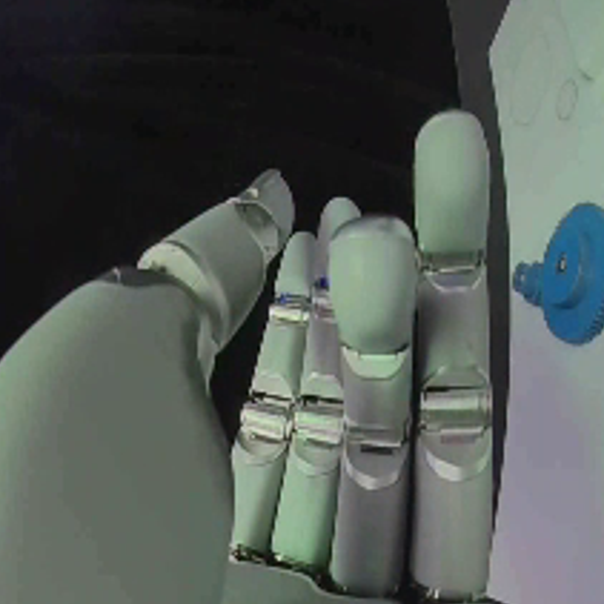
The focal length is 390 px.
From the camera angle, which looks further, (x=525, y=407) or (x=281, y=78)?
(x=281, y=78)

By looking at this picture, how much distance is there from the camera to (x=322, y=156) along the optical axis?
0.744 meters

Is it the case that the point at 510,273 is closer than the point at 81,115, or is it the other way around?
the point at 510,273

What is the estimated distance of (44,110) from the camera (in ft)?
2.545

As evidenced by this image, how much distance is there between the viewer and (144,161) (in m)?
0.733

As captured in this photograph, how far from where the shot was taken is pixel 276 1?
862 millimetres

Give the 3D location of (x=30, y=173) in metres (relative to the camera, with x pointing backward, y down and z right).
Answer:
(-0.727, -0.250, -0.600)

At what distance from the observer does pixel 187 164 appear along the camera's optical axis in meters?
0.733

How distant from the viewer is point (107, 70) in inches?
31.67

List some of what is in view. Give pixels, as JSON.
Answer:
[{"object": "gear", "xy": [579, 270]}]

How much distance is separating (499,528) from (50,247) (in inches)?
31.71

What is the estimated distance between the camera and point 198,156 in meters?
0.738

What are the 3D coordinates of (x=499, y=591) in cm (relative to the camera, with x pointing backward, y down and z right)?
(-22.0, 14.5, 13.9)

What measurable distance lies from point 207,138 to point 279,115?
14.9 cm

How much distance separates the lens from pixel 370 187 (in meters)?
0.729

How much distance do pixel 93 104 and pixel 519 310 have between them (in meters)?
0.886

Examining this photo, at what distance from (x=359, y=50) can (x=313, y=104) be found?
17.2cm

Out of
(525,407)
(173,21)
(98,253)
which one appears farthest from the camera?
(173,21)
